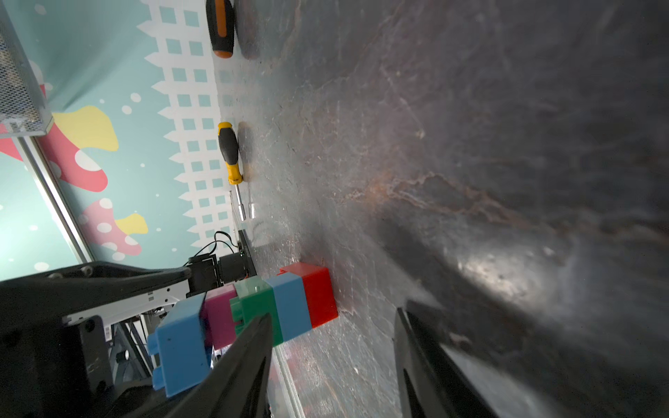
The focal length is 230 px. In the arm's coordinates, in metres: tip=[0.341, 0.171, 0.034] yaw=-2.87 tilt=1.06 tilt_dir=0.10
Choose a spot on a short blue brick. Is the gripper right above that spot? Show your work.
Short blue brick: at (286, 285)
Spot straight below the gripper: (385, 309)
Gap right in the image ≈ -0.057 m
Gap up in the image ≈ -0.014 m (as if seen from straight overhead; perspective puts the point's pixel above the landing spot)
Image right, in the arm's axes = (cos(yaw), sin(yaw)) = (cos(-2.87), sin(-2.87)) = (-0.963, -0.268)
Image up, in the arm's axes = (-sin(yaw), cos(yaw)) = (0.268, -0.963)
Move = gap right · image right + gap up · image up = -0.057 · (-0.963, -0.268) + (-0.014) · (0.268, -0.963) = (0.051, 0.029) m
New position = tip + move = (0.341, 0.171) + (0.051, 0.029) = (0.392, 0.200) m
Length of the move = √(0.051² + 0.029²) = 0.059 m
Lined up (within 0.02 m)? 0.059 ≥ 0.02, so no
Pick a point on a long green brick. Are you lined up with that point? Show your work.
Long green brick: at (254, 302)
Spot straight below the gripper: (385, 309)
Gap right in the image ≈ -0.056 m
Gap up in the image ≈ -0.018 m (as if seen from straight overhead; perspective puts the point's pixel above the landing spot)
Image right, in the arm's axes = (cos(yaw), sin(yaw)) = (cos(-2.87), sin(-2.87)) = (-0.963, -0.268)
Image up, in the arm's axes = (-sin(yaw), cos(yaw)) = (0.268, -0.963)
Move = gap right · image right + gap up · image up = -0.056 · (-0.963, -0.268) + (-0.018) · (0.268, -0.963) = (0.049, 0.032) m
New position = tip + move = (0.341, 0.171) + (0.049, 0.032) = (0.390, 0.203) m
Length of the move = √(0.049² + 0.032²) = 0.059 m
Lined up (within 0.02 m)? 0.059 ≥ 0.02, so no
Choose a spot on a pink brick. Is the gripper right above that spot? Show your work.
Pink brick: at (217, 312)
Spot straight below the gripper: (385, 309)
Gap right in the image ≈ -0.072 m
Gap up in the image ≈ -0.029 m
Image right, in the arm's axes = (cos(yaw), sin(yaw)) = (cos(-2.87), sin(-2.87)) = (-0.963, -0.268)
Image up, in the arm's axes = (-sin(yaw), cos(yaw)) = (0.268, -0.963)
Move = gap right · image right + gap up · image up = -0.072 · (-0.963, -0.268) + (-0.029) · (0.268, -0.963) = (0.062, 0.047) m
New position = tip + move = (0.341, 0.171) + (0.062, 0.047) = (0.403, 0.218) m
Length of the move = √(0.062² + 0.047²) = 0.078 m
Lined up (within 0.02 m)? 0.078 ≥ 0.02, so no
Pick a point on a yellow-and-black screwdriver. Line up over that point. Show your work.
Yellow-and-black screwdriver: at (228, 145)
Spot straight below the gripper: (385, 309)
Gap right in the image ≈ -0.400 m
Gap up in the image ≈ 0.037 m
Image right, in the arm's axes = (cos(yaw), sin(yaw)) = (cos(-2.87), sin(-2.87)) = (-0.963, -0.268)
Image up, in the arm's axes = (-sin(yaw), cos(yaw)) = (0.268, -0.963)
Move = gap right · image right + gap up · image up = -0.400 · (-0.963, -0.268) + 0.037 · (0.268, -0.963) = (0.395, 0.072) m
New position = tip + move = (0.341, 0.171) + (0.395, 0.072) = (0.736, 0.243) m
Length of the move = √(0.395² + 0.072²) = 0.402 m
Lined up before the move (within 0.02 m)? 0.402 ≥ 0.02, so no
